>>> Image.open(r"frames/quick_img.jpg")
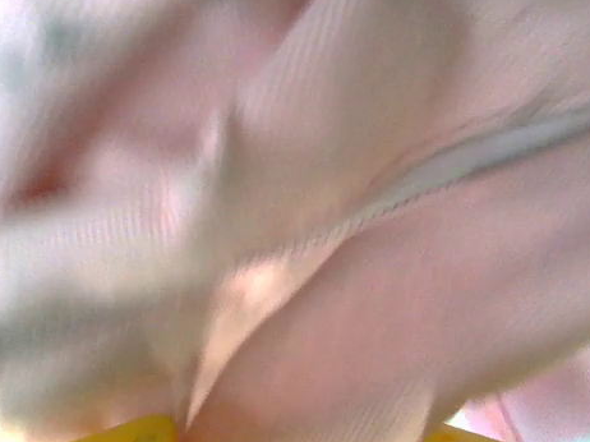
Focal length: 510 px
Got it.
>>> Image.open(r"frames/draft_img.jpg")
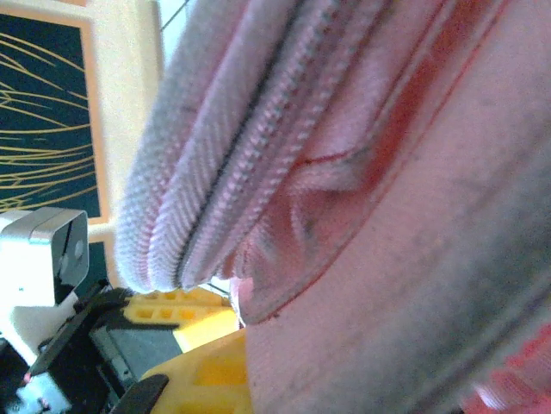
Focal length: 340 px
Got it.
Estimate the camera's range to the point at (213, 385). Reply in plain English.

It's about 60 millimetres away.

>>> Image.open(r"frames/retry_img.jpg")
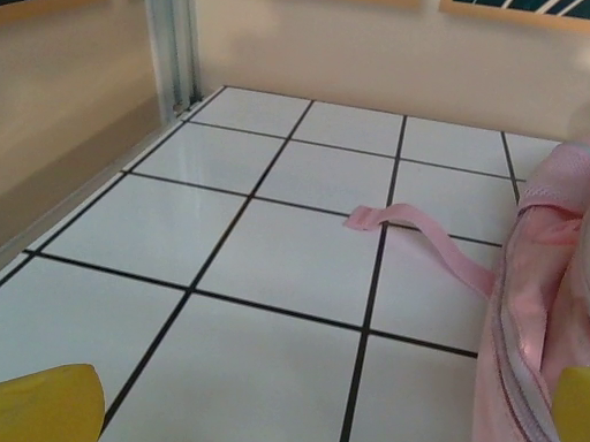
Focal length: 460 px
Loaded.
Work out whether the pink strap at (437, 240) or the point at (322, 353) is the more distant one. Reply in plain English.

The pink strap at (437, 240) is further.

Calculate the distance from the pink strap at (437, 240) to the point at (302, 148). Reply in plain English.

I'd say 166 millimetres.

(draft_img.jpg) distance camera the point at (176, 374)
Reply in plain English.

Around 63 millimetres.

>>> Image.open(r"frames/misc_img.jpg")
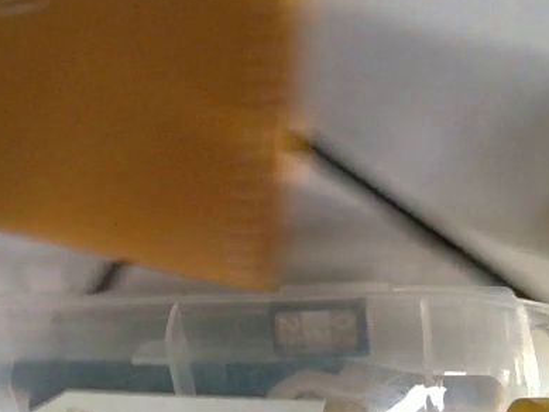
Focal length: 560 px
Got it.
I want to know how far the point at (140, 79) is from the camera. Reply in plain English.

I'd say 84 millimetres.

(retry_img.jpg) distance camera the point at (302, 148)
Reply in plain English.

403 millimetres from the camera.

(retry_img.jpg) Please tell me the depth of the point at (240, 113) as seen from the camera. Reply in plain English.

Its depth is about 454 millimetres.

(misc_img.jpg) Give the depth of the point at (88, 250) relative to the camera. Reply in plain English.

Estimated at 99 millimetres.

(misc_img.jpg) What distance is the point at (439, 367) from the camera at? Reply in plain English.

That's 98 millimetres.

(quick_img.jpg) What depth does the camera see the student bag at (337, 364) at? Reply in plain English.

77 millimetres from the camera.

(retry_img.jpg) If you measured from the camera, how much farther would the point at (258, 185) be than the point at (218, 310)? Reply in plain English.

Estimated 102 millimetres.

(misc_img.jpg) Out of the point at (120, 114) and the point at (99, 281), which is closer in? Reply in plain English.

Closer: the point at (120, 114)

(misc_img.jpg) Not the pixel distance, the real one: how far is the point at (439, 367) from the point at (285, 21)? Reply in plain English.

~63 millimetres

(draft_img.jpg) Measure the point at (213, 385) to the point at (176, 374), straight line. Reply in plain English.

roughly 8 millimetres

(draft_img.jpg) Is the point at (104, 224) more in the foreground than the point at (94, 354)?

No

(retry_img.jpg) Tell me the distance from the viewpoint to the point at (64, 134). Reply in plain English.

Somewhere near 380 millimetres.

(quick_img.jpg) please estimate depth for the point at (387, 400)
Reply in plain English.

The depth is 75 millimetres.

